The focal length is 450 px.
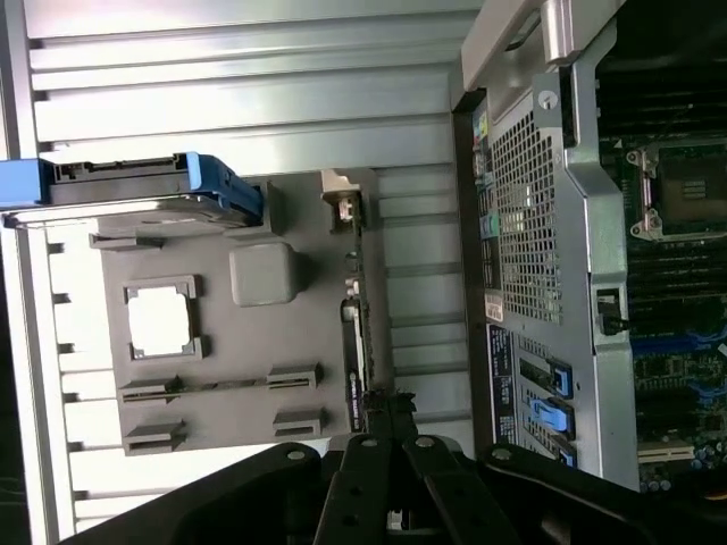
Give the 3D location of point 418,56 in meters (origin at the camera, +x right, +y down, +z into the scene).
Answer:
(0.044, -0.173, 0.346)

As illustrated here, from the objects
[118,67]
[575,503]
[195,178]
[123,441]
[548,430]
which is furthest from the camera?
[118,67]

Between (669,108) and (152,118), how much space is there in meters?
0.397

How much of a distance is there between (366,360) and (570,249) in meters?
0.134

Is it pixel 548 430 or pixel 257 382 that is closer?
pixel 548 430

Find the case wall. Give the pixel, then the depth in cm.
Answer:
(545, 227), 22.5 cm

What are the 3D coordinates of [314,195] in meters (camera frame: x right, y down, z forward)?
(-0.037, -0.064, 0.346)

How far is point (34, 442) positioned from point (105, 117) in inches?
10.47

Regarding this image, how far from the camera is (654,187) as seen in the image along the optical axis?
0.334 meters

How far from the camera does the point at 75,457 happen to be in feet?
1.178

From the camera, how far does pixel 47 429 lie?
0.358m

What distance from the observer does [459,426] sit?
0.356 metres

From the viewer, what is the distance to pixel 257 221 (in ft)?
1.006

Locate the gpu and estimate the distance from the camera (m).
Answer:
[353,363], 0.275 m

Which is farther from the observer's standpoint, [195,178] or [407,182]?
[407,182]

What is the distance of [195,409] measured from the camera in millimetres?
345

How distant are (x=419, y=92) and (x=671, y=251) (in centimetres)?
22.8

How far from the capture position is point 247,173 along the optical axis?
1.148ft

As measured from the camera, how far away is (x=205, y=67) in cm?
34.7
